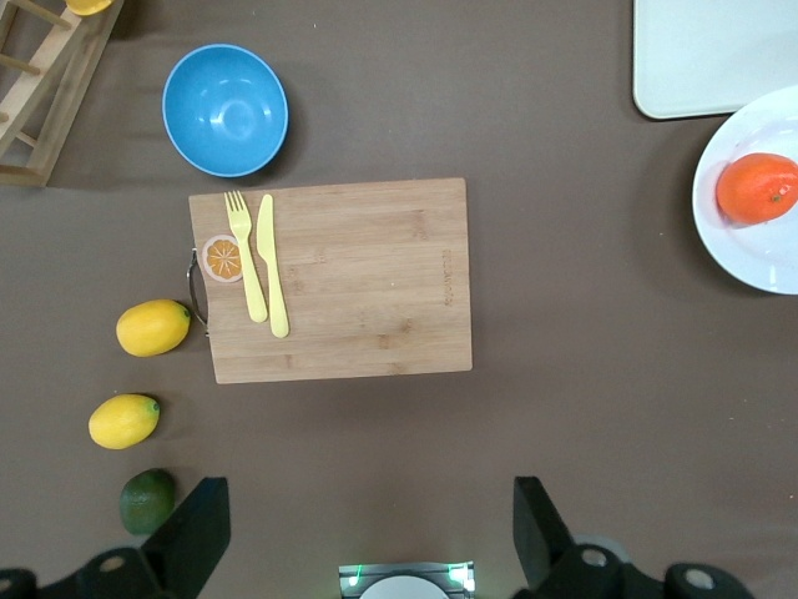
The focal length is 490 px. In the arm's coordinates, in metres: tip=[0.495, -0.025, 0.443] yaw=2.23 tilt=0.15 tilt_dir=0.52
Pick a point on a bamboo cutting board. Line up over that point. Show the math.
Bamboo cutting board: pixel (372, 255)
Going straight down, the gripper lands at: (401, 270)
Error right in the image ≈ -0.035 m
Error up in the image ≈ 0.020 m
Image right, in the arm's axes = (cos(yaw), sin(yaw)) = (cos(2.23), sin(2.23)) = (-0.612, 0.790)
Image up, in the arm's axes = (-sin(yaw), cos(yaw)) = (-0.790, -0.612)
Move = error right × image right + error up × image up = -0.035 × (-0.612, 0.790) + 0.020 × (-0.790, -0.612) = (0.006, -0.040) m
New position = tip + move = (0.495, -0.025) + (0.006, -0.040) = (0.501, -0.065) m
Length of the move = √(0.006² + (-0.040)²) = 0.040 m
Lined up before the move (within 0.02 m)? 0.040 ≥ 0.02, so no
